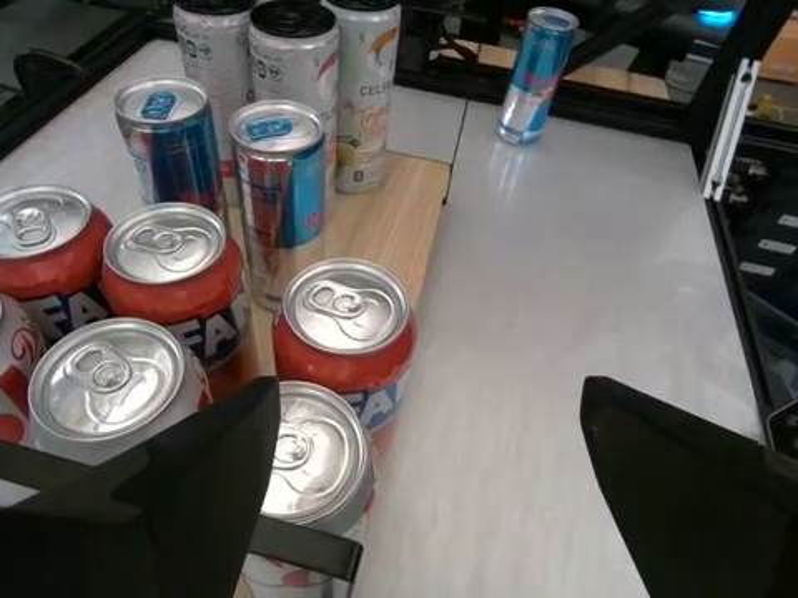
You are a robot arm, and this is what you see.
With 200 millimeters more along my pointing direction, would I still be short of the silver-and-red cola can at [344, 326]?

No

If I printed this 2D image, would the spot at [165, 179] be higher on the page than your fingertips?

Yes.

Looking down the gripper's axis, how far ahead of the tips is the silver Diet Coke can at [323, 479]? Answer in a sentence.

The remaining forward travel before the fingers are even with the silver Diet Coke can at [323, 479] is 54 millimeters.

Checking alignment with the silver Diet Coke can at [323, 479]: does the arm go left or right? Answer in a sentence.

To line up with the silver Diet Coke can at [323, 479], the gripper must shift left.

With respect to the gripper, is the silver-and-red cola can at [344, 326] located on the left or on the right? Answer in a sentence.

With the gripper as reference, the silver-and-red cola can at [344, 326] sits to the left.

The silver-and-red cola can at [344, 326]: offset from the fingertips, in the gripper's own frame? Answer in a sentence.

The fingertips will meet the silver-and-red cola can at [344, 326] after a gripper-frame move of 24 millimeters left, 29 millimeters down and 110 millimeters forward.

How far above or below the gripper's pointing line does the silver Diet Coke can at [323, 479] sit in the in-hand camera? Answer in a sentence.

In the gripper frame, the vertical correction needed to align with the silver Diet Coke can at [323, 479] is 62 millimeters down.

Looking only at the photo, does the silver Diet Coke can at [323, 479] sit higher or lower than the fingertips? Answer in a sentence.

The silver Diet Coke can at [323, 479] is lower in the photo.

